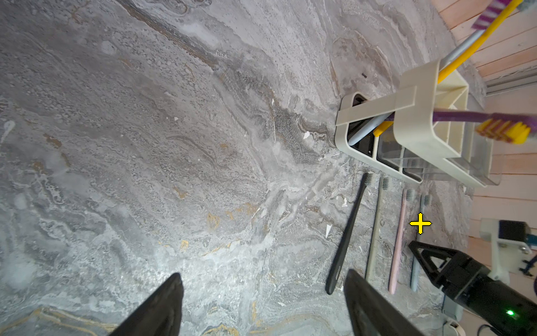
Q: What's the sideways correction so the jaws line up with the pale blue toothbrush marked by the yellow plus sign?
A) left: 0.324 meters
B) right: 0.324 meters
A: B
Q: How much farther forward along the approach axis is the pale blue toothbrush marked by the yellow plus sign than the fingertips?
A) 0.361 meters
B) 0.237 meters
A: B
